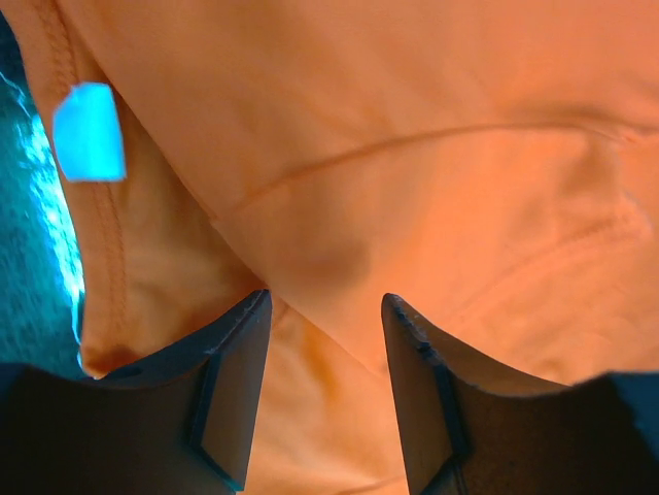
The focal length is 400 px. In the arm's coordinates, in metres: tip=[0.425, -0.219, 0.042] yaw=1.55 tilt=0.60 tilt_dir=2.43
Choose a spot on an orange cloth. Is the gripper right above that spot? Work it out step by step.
Orange cloth: at (451, 155)
Going straight down, the gripper lands at: (303, 275)
Offset right in the picture ~ 0.067 m
Offset up in the picture ~ 0.046 m
Picture right, in the arm's axes = (cos(yaw), sin(yaw)) = (cos(1.55), sin(1.55)) = (0.021, 1.000)
Picture up, in the arm's axes = (-sin(yaw), cos(yaw)) = (-1.000, 0.021)
Move = offset right * picture right + offset up * picture up = 0.067 * (0.021, 1.000) + 0.046 * (-1.000, 0.021) = (-0.045, 0.068) m
New position = tip + move = (0.425, -0.219) + (-0.045, 0.068) = (0.380, -0.151) m
Distance to move = sqrt((-0.045)**2 + 0.068**2) = 0.082 m
Lined up (within 0.02 m)? 0.082 >= 0.02, so no
